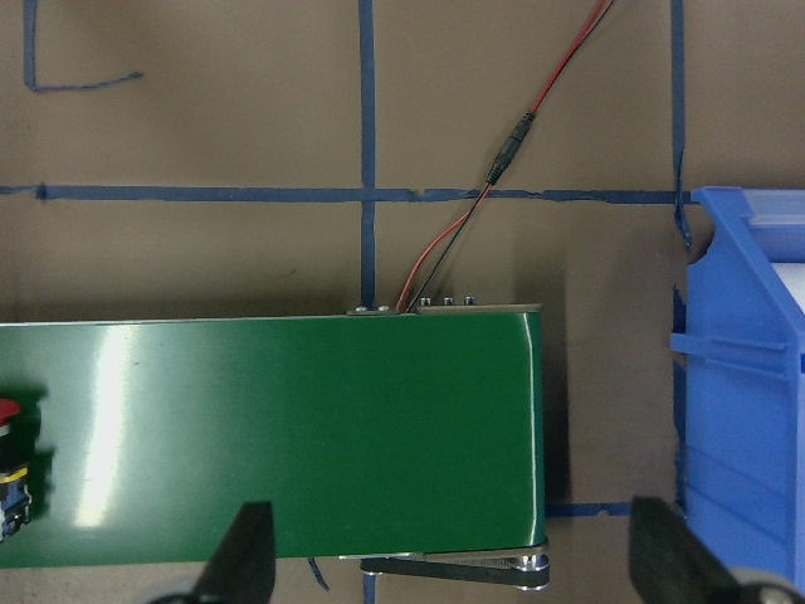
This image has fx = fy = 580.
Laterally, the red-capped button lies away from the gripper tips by 9.8 inches left.
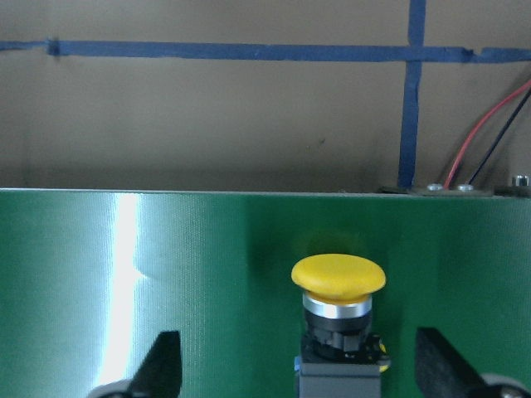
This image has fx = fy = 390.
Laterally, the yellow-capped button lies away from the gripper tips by 0.7 inches right.
